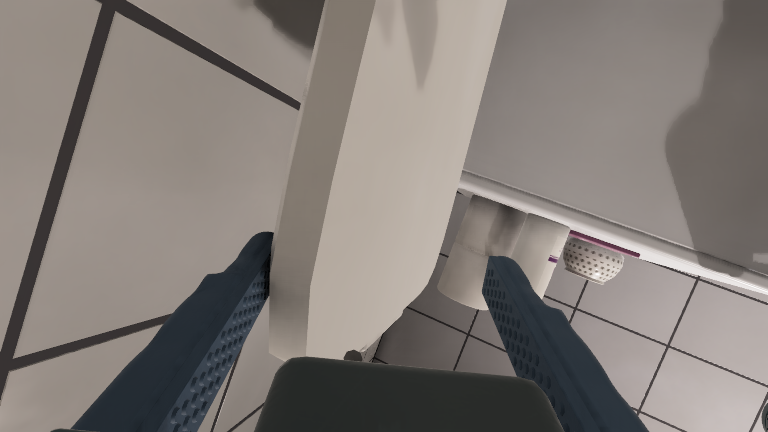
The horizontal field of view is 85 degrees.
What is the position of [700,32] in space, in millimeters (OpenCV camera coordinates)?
(398, -231, 526)

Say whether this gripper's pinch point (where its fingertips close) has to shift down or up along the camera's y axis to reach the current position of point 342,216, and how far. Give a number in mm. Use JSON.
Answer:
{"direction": "up", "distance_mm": 19}

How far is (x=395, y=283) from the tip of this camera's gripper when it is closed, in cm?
9.3

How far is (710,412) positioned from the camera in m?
1.12

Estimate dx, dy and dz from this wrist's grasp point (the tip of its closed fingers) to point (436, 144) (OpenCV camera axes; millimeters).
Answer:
(33, -65, 100)

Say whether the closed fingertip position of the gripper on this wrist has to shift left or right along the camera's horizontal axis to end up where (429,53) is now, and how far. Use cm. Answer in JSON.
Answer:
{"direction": "right", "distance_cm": 2.1}

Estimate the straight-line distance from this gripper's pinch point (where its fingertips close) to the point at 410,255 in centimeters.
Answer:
11.6

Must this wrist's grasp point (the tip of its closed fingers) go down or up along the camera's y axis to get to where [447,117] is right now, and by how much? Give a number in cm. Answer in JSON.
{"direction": "up", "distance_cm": 8.5}

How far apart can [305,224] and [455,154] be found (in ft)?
0.84

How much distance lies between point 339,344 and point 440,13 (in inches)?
6.14

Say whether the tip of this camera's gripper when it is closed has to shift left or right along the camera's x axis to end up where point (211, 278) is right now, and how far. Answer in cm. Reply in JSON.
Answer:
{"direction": "left", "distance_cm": 5.1}

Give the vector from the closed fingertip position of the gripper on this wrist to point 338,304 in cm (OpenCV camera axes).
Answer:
(-1.8, 1.5, -0.6)

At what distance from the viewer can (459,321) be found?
129.9 centimetres

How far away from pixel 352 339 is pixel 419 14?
14.3cm

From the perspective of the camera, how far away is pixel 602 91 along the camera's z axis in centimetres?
55.6

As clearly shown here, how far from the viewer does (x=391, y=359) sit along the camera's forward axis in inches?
53.38

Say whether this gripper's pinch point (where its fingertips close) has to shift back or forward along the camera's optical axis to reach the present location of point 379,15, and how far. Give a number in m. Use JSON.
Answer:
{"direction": "back", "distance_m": 0.040}

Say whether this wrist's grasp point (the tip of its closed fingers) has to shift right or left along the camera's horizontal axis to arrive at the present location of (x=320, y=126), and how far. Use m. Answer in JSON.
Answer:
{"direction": "left", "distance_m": 0.019}

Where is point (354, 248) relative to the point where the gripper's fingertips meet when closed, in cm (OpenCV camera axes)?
(-1.2, -0.6, -0.5)

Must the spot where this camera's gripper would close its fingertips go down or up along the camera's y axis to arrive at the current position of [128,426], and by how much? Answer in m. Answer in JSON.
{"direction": "down", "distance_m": 0.018}
